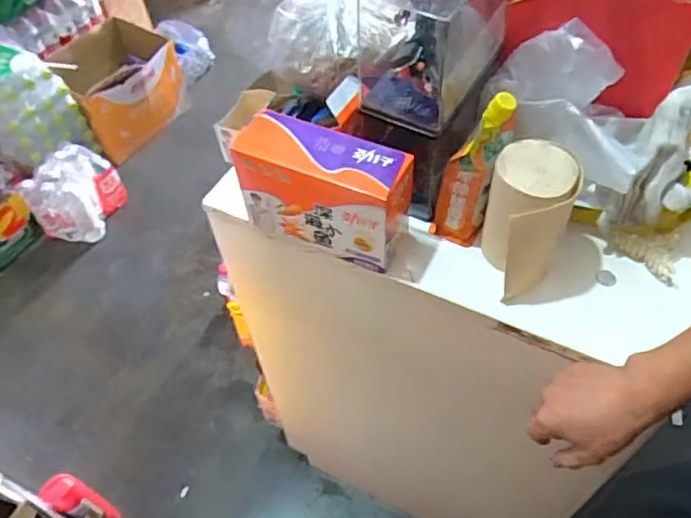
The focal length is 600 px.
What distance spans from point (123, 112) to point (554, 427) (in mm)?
1846

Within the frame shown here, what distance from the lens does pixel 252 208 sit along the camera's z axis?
71.6 cm

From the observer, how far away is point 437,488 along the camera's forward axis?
108.7cm

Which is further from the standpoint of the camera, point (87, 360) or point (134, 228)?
point (134, 228)

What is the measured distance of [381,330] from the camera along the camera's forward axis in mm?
768

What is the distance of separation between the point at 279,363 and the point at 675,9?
0.74m

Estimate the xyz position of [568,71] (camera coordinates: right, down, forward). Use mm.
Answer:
(257, -216, 684)

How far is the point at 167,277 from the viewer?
1920 millimetres

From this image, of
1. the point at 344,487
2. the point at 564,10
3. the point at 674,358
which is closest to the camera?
the point at 674,358

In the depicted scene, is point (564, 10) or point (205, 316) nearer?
point (564, 10)

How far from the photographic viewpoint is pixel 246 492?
4.870 ft

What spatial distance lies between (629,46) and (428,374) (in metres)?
0.47

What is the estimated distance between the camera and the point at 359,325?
2.576 ft

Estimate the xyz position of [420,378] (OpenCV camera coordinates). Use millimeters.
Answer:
(103, 163, 812)

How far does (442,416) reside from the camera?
86.5cm

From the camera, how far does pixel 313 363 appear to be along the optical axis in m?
0.93

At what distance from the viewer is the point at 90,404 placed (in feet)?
5.27

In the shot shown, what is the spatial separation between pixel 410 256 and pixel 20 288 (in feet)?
5.41

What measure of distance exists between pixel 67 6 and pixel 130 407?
1.37 m

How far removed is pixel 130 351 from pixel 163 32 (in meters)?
1.34

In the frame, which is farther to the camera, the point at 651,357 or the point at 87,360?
the point at 87,360

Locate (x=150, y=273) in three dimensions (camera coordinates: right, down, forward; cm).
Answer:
(-59.4, 4.5, 191.3)

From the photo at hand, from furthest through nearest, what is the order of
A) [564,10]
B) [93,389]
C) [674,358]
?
1. [93,389]
2. [564,10]
3. [674,358]
